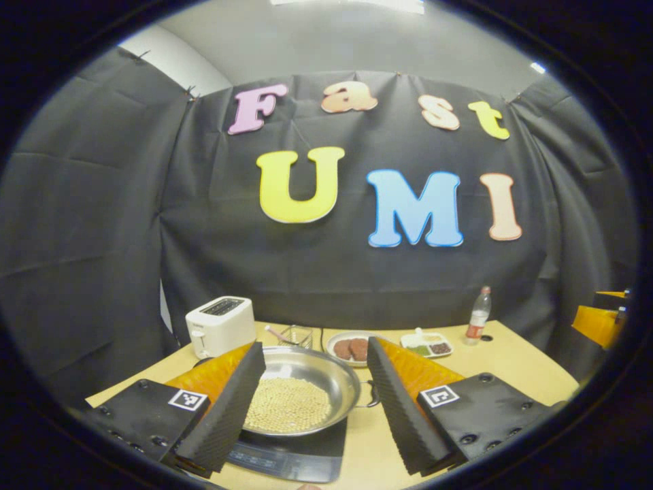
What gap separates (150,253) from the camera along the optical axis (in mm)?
727

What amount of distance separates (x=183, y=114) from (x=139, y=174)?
556 mm

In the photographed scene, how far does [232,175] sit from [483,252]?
107.0 cm

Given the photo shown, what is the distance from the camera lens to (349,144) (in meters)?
0.771

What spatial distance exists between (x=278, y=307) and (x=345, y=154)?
0.710m

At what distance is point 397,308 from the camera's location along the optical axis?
0.730 meters

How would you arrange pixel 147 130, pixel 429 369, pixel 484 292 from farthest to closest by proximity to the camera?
1. pixel 147 130
2. pixel 484 292
3. pixel 429 369

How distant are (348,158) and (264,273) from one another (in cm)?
58.9

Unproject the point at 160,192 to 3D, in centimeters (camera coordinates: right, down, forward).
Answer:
(-78.3, -28.9, 78.6)

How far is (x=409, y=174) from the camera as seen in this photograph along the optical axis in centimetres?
74.4

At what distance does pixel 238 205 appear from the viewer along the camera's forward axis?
79.2 centimetres

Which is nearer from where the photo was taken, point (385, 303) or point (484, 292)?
point (484, 292)

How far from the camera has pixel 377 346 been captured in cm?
12.7

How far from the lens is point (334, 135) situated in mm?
777

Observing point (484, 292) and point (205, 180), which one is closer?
point (484, 292)

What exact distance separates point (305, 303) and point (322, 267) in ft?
0.536

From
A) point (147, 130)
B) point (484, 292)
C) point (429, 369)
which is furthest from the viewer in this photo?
point (147, 130)

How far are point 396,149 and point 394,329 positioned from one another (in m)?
0.778

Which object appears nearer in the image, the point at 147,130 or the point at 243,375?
the point at 243,375

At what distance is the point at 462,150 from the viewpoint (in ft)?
2.360

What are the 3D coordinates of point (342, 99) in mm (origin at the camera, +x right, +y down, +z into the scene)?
(89, -755, 782)

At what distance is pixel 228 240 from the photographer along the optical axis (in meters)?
0.794

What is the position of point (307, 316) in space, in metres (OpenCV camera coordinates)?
(-0.067, 0.301, 0.768)
